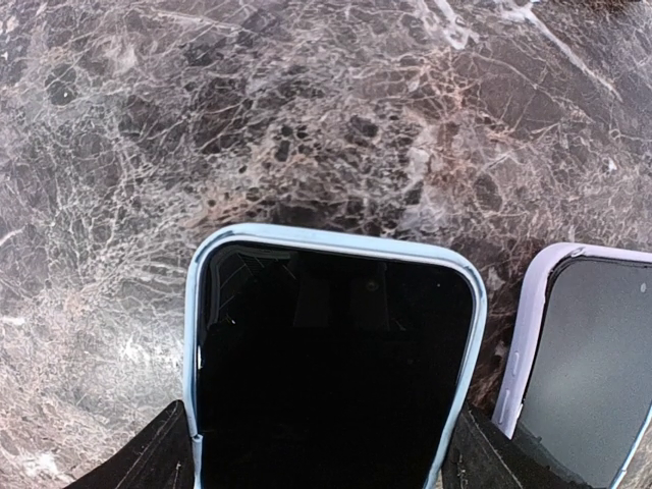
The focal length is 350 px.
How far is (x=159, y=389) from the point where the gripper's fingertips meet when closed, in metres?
0.05

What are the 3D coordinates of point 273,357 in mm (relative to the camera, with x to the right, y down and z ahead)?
(-11, 28, 85)

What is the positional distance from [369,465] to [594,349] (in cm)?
7.7

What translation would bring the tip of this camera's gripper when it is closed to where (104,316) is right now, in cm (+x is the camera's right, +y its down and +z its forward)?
(-7.0, -2.9, 0.5)

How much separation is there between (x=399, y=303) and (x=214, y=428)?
0.06 meters

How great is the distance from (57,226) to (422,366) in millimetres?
121

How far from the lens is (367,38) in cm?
8.6

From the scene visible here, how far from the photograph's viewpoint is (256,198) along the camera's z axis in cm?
9.2

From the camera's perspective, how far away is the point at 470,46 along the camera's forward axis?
0.09m

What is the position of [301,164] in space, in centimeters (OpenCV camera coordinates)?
(-0.4, -2.1, 9.1)

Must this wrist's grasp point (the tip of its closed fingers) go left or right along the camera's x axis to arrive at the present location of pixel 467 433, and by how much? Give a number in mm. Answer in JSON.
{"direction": "right", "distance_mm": 41}

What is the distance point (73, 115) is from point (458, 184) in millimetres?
123

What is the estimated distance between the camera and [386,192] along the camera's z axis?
9.0cm

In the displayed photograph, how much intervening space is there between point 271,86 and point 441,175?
0.05 metres

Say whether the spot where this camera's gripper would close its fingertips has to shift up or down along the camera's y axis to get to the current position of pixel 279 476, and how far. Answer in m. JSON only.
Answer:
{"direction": "down", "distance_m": 0.017}

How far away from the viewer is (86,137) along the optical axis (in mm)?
93

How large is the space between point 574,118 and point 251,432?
0.14 meters

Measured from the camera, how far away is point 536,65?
0.275ft

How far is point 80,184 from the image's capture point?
3.72 inches

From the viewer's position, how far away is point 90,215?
3.75 inches

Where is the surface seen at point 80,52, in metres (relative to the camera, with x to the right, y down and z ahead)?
(-0.082, -0.067, 0.090)

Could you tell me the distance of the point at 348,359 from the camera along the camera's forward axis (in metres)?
0.08
